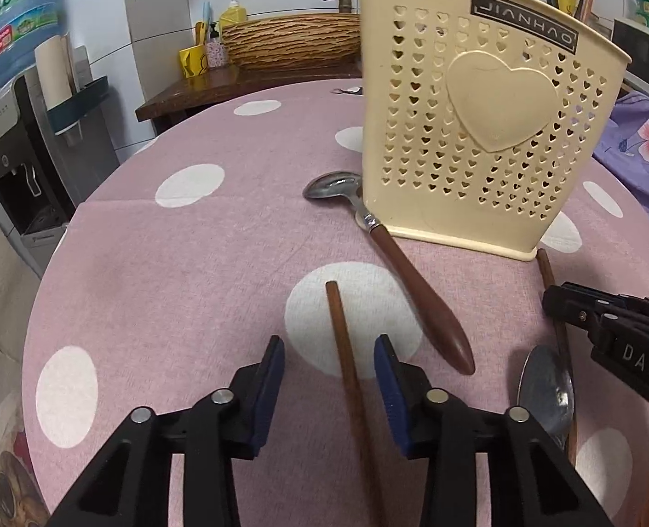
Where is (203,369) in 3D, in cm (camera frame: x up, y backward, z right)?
(-5.2, -12.4, -6.0)

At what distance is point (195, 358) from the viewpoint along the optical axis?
127mm

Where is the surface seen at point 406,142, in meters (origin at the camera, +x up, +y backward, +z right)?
(0.061, -0.129, 0.041)

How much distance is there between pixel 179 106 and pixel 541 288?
2.389 ft

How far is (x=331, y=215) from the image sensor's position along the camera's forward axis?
0.631 feet

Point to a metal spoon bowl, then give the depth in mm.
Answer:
(545, 396), 85 mm

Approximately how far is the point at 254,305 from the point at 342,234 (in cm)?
7.1

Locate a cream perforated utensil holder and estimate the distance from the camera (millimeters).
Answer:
[480,125], 108 millimeters

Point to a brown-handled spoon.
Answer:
(421, 290)

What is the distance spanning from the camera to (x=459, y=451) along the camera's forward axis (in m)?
0.052

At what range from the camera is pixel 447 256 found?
0.542 feet

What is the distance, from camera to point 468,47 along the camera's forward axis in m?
0.082

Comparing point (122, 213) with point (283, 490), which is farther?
point (122, 213)

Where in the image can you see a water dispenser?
(20, 166)

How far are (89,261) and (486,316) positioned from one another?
0.943ft

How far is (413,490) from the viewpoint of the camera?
0.277 ft

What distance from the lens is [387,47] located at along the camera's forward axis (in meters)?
0.093

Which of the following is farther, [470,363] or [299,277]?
[299,277]

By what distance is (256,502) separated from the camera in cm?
8.3

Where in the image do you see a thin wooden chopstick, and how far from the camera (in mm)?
(342, 336), 131 mm

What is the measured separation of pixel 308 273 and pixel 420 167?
0.086m

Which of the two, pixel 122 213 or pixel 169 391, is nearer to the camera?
pixel 169 391
